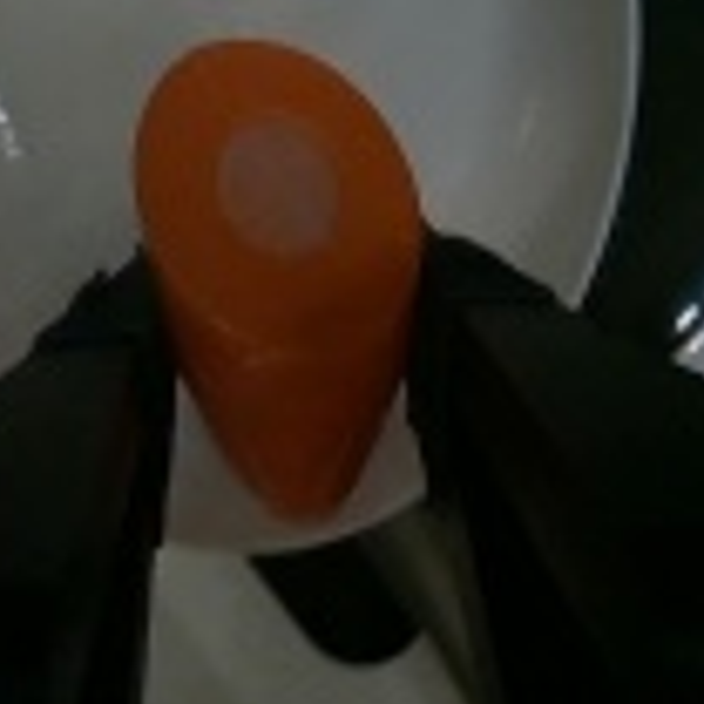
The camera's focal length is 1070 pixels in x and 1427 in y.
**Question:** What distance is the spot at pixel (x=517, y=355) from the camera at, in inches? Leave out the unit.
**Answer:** 4.2

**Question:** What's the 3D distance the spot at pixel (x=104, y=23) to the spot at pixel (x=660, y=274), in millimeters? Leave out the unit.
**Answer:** 107

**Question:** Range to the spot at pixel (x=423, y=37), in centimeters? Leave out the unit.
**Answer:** 18.2

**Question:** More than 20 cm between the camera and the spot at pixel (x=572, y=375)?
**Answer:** No.

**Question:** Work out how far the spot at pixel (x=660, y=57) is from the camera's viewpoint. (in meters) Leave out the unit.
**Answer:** 0.198

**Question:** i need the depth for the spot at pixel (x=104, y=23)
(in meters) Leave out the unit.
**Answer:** 0.183

